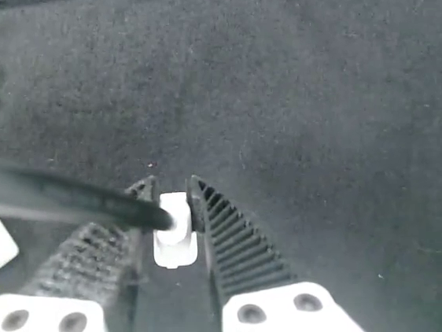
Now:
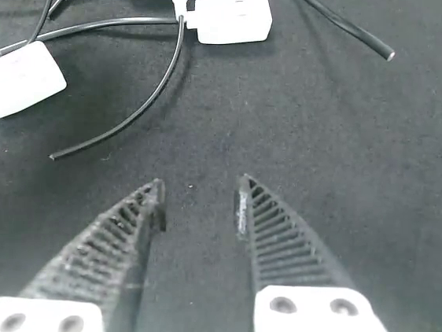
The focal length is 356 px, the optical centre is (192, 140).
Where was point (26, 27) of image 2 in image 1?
out of view
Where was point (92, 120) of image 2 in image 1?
[27, 118]
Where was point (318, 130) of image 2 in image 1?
[280, 63]
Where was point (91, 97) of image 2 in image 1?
[17, 91]
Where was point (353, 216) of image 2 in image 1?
[332, 153]
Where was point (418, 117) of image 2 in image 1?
[397, 14]
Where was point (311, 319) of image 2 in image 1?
on the gripper
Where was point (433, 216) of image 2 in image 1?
[425, 131]
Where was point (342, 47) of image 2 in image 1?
out of view
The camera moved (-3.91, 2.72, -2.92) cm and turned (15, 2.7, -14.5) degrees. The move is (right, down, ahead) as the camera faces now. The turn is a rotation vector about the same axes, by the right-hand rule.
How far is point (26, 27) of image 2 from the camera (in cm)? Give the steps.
Match in image 1: out of view, so can't triangulate
Depth by eye ≈ 24.6 cm
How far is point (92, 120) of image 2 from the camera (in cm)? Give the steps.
Match in image 1: (27, 118)
Lens distortion: small
With the camera's turn undone = (27, 118) rotated by (-15, -2.7, 14.5) degrees = (5, 167)
Parallax in x = 5 − 92 = -87 px
Pixels from centre = 5 − 192 = -187 px
Depth = (focal length × move right − pixels from centre × move ahead) ÷ parallax = (356 × (-3.91) − (-187) × (-2.92)) ÷ (-87) = (-1391.96 − 546.04) ÷ (-87) = -1938 ÷ (-87) = 22.3 cm
